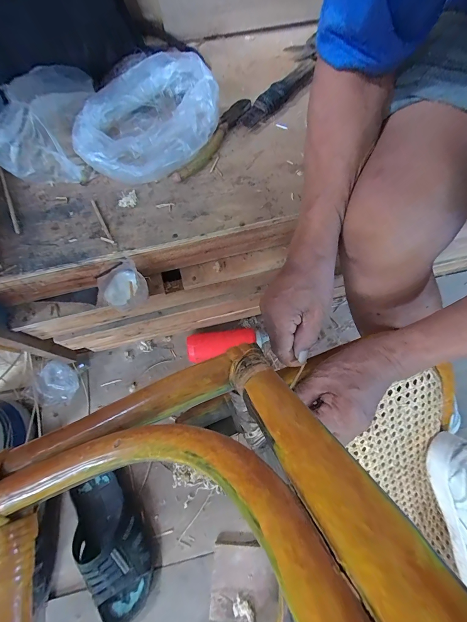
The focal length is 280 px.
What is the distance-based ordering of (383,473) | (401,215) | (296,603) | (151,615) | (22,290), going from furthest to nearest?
(151,615) → (383,473) → (22,290) → (401,215) → (296,603)

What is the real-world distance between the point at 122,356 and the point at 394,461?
49.9 centimetres

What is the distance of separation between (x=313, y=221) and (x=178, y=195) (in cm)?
17.6

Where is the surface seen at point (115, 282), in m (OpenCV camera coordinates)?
(-0.149, -0.036, 0.355)

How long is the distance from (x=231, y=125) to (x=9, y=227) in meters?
0.31

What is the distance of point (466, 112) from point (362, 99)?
0.10m

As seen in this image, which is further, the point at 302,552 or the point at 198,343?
the point at 198,343

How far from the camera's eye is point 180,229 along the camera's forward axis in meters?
0.34

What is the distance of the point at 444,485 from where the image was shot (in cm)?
37.4

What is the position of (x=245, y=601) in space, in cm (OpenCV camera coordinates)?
(1.9, 45.8, 44.1)

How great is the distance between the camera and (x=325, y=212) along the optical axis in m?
0.28

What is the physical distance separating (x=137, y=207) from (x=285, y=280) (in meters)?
0.21

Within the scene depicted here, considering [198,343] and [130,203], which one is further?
[198,343]

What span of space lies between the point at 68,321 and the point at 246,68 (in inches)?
18.73

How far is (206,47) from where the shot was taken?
46.2 cm

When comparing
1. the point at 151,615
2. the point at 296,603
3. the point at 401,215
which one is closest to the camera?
the point at 296,603

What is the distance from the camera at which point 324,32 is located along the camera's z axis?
26.4 cm

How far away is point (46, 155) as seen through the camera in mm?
327

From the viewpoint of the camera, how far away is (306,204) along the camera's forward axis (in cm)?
28.5

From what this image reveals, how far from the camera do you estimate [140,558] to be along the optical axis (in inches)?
17.75

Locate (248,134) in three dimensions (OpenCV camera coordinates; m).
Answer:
(0.021, -0.247, 0.391)

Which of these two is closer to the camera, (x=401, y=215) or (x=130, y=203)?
(x=401, y=215)

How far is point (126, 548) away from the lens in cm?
44.6
